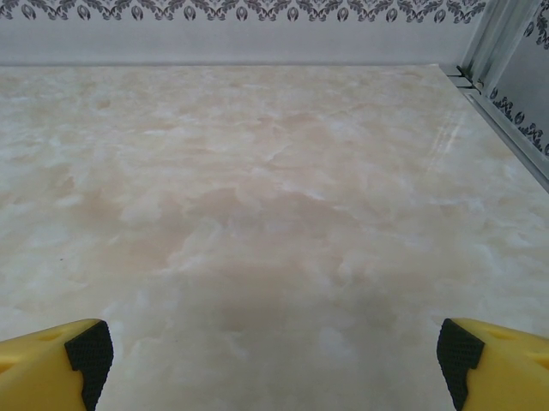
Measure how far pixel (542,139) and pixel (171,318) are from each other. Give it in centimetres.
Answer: 41.2 cm.
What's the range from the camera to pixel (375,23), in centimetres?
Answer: 41.0 cm.
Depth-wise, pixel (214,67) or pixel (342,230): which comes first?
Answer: Pixel (342,230).
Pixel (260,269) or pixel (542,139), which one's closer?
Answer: Pixel (260,269).
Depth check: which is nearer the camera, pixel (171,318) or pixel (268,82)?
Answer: Pixel (171,318).
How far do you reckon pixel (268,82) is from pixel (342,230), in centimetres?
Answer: 21.2 cm.
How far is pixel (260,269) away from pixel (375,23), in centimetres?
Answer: 35.9 cm.
